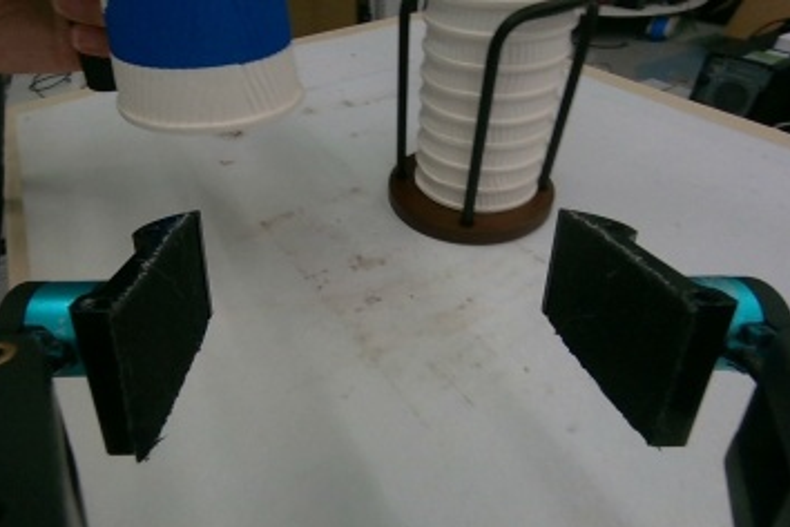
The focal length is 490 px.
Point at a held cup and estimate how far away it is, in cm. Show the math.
Location: (204, 54)
Endpoints: (112, 65), (295, 65)
Size in pixels = 295 - 112 = 183 px
Physical size ~ 6.7 cm
Distance = focal length * physical size / size in pixels = 490 * 6.7 / 183 = 17.9 cm
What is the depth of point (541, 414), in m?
0.204
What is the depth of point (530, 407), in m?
0.206
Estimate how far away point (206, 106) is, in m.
0.175
